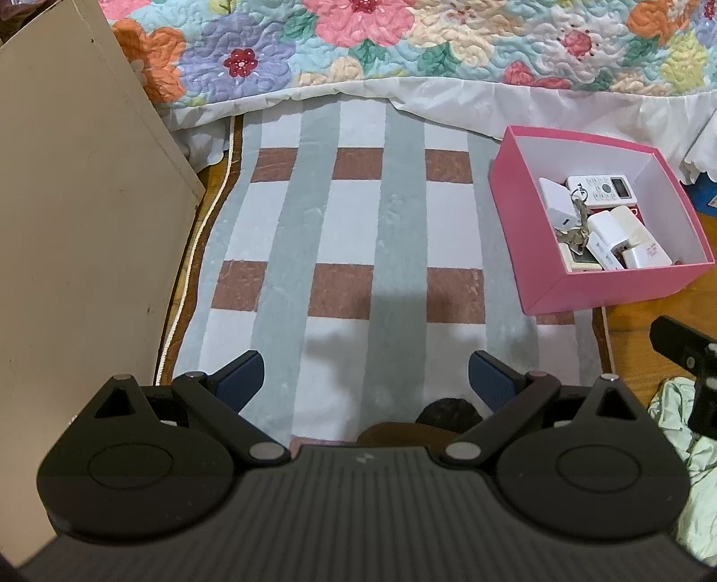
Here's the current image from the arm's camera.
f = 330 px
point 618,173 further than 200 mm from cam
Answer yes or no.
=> yes
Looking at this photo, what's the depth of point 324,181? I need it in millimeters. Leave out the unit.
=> 472
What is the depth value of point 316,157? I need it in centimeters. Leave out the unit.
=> 49.4
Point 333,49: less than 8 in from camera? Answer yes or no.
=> no
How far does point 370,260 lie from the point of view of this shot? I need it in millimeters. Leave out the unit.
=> 408
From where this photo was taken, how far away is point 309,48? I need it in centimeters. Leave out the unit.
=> 39.8
